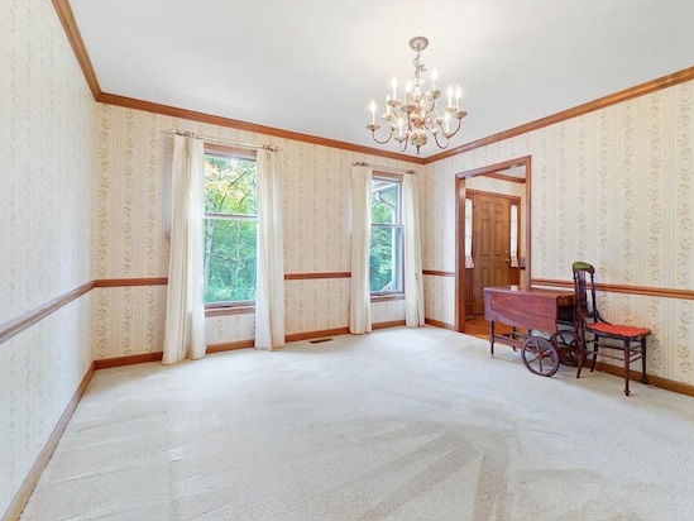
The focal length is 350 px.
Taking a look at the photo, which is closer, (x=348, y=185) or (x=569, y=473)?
(x=569, y=473)

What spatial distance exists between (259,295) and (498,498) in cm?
299

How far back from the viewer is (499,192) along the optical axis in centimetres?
605

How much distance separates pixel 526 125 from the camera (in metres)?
3.73

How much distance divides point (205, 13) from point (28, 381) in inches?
84.6

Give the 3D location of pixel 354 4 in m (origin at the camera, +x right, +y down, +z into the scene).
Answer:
(0.05, -1.47, 1.96)

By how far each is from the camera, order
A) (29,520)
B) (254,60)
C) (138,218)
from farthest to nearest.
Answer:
(138,218)
(254,60)
(29,520)

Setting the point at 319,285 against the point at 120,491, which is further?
the point at 319,285

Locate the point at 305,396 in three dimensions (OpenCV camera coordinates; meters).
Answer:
(-0.31, 1.02, 2.70)

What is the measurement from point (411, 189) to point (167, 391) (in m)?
3.77

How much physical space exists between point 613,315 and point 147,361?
4416 millimetres

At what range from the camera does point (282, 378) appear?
10.1 ft

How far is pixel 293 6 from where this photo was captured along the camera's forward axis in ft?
6.61

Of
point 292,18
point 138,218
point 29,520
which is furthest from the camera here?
point 138,218

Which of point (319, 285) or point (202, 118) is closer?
point (202, 118)

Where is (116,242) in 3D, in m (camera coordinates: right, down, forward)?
(-2.17, -0.18, 3.42)

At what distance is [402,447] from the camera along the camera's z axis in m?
1.98

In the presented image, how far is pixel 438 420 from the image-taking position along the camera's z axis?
7.46 ft

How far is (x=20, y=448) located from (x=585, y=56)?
391cm

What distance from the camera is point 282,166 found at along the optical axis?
4168mm

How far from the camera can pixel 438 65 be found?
8.39 ft

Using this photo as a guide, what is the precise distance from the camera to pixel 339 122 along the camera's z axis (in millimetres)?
3816

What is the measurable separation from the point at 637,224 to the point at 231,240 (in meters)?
3.97
